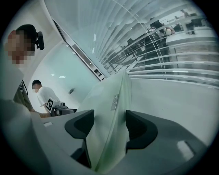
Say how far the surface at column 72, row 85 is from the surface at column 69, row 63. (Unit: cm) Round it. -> Approximately 58 cm.
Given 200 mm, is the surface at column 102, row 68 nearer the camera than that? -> no
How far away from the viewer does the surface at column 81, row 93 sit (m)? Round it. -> It's roughly 1.31 m from the lens.
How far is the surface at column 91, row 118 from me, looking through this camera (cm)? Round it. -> It's about 8 cm away.
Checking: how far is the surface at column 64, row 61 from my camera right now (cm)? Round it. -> Close to 103 cm.
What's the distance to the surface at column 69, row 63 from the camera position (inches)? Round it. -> Depth: 43 in.
